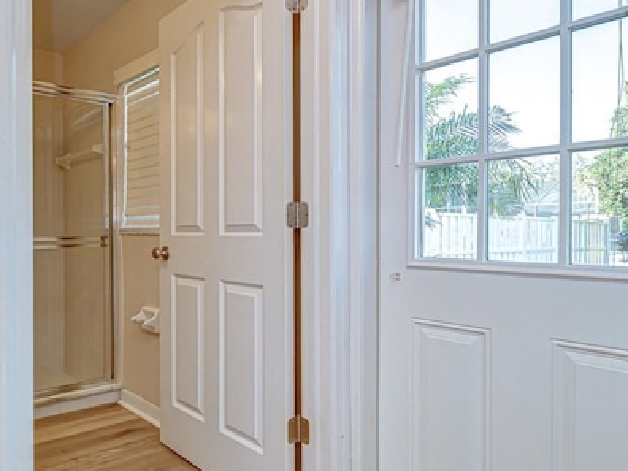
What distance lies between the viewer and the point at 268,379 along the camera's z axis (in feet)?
5.48

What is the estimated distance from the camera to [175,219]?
2.03m

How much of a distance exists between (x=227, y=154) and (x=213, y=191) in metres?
0.15

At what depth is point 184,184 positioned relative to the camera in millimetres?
1965

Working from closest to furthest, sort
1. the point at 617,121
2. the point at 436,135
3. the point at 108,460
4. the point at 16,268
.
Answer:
the point at 16,268 < the point at 617,121 < the point at 436,135 < the point at 108,460

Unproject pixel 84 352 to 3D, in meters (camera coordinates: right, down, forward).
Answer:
(-1.39, 0.71, 2.80)

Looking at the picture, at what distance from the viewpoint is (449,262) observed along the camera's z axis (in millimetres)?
1431

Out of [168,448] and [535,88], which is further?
[168,448]

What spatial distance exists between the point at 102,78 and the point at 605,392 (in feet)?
9.80

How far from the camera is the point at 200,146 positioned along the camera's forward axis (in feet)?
6.18

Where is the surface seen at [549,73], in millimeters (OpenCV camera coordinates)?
(560, -394, 1258)

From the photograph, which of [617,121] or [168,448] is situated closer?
[617,121]

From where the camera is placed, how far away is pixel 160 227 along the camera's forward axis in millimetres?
2129

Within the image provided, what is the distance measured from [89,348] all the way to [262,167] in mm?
1876

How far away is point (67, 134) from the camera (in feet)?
9.39

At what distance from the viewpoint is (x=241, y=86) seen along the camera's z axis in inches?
67.4

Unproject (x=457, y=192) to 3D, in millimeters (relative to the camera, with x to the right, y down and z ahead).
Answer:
(390, -122, 1423)

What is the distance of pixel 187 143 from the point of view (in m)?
1.95

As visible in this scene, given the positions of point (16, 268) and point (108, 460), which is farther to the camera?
point (108, 460)

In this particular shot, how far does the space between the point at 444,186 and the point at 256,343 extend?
2.67ft

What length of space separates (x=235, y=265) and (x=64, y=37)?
97.3 inches

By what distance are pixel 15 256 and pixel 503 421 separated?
1.23 metres

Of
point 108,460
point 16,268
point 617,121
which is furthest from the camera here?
point 108,460
